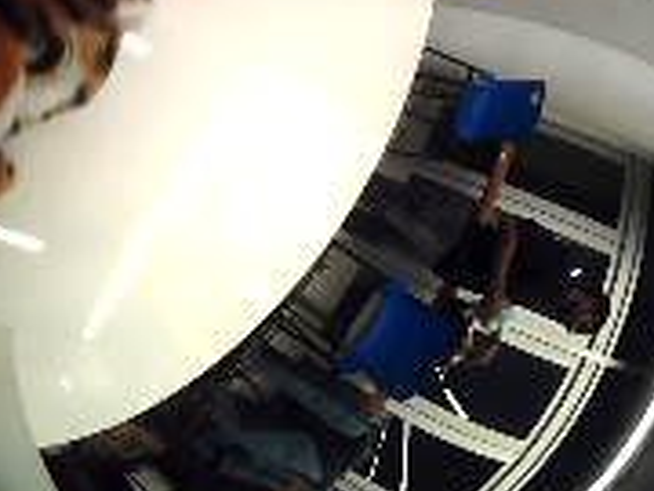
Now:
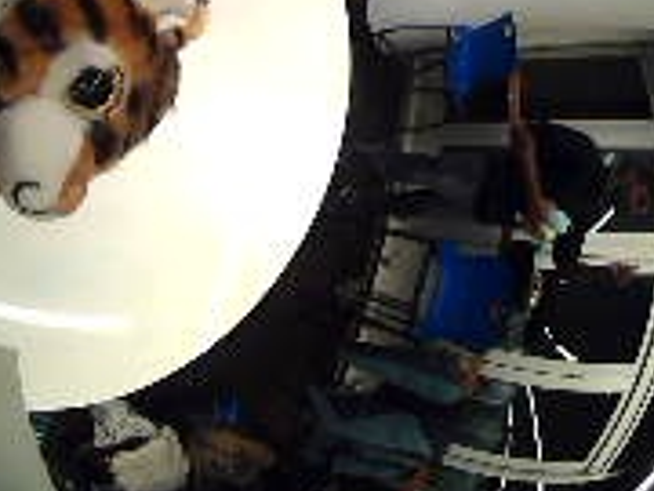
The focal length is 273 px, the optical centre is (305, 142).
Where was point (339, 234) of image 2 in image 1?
hidden
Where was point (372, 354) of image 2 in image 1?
[287, 367]
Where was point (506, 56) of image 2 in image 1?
[526, 123]
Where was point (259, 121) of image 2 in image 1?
[300, 136]
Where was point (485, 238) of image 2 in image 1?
[425, 279]
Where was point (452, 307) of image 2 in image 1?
[381, 345]
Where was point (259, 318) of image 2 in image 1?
hidden
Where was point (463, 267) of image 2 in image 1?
[404, 310]
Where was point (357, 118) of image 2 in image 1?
hidden
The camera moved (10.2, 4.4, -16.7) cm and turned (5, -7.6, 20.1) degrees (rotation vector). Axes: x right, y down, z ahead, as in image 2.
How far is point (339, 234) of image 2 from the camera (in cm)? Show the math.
Same point in image 1: hidden, so can't triangulate
Depth ≈ 188.4 cm
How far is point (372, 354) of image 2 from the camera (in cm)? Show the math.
Same point in image 1: (287, 367)
Lens distortion: too large to triangulate
Depth ≈ 108.3 cm
